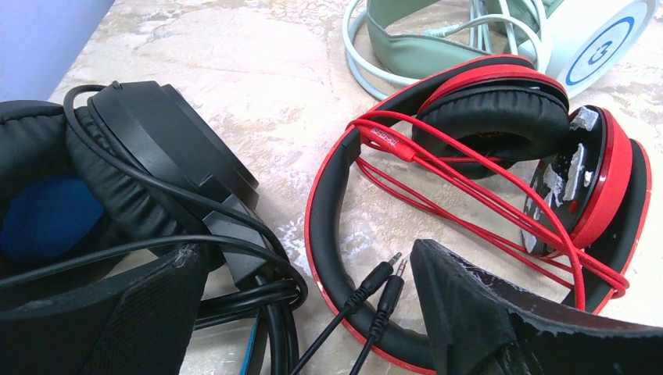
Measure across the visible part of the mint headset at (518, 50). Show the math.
True span ≈ 21.2 cm
Edge pixels: (346, 50), (627, 50)
Apparent span = 627 - 346 = 281 px
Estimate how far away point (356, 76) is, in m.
0.289
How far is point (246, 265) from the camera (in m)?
0.144
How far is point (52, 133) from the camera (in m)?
0.147
